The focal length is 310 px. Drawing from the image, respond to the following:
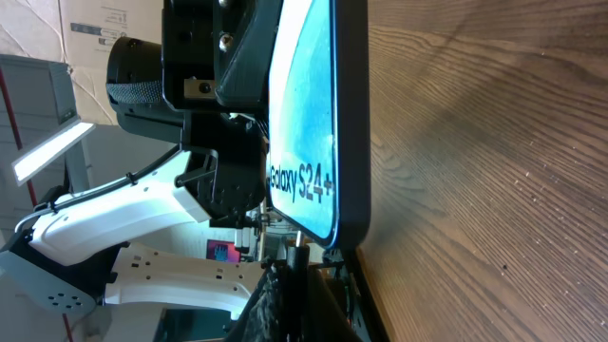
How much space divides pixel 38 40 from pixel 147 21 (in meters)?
0.26

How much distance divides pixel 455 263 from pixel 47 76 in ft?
11.96

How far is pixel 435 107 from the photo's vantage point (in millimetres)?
339

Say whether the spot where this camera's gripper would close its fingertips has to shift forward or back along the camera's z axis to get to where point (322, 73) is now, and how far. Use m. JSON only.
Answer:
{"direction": "back", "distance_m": 0.028}

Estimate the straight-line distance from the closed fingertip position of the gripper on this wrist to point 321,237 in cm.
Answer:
3.2

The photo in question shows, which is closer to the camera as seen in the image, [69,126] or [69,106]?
[69,126]

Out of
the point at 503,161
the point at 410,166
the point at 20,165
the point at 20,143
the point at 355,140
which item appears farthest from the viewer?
the point at 20,143

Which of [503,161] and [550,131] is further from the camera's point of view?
[503,161]

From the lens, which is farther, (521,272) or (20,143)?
(20,143)

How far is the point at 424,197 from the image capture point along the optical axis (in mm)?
348

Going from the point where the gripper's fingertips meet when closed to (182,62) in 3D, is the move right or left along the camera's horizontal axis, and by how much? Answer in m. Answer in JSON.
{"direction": "left", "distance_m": 0.059}

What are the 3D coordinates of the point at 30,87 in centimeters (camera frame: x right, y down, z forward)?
(-250.9, -75.8, 283.0)

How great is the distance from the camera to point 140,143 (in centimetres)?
340.2

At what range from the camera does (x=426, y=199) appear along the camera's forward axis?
1.127 ft

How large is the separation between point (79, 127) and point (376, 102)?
10.426 ft

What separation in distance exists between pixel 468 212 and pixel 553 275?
0.278 feet

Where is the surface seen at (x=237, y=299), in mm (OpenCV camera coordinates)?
(-85, 176, 415)

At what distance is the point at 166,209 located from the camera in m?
0.29

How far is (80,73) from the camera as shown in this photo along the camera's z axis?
76.6 centimetres

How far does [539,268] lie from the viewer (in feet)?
0.68

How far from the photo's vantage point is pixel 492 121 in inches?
10.13

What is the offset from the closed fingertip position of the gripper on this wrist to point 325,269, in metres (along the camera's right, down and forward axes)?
(0.042, 0.139, 0.439)

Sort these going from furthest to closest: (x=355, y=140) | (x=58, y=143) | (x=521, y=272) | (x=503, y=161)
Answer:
(x=58, y=143), (x=503, y=161), (x=521, y=272), (x=355, y=140)

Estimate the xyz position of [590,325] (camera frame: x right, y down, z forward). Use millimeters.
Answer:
(166, 90, 176)

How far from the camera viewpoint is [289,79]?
9.6 cm

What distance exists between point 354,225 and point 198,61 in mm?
131

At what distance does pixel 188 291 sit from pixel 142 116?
261 millimetres
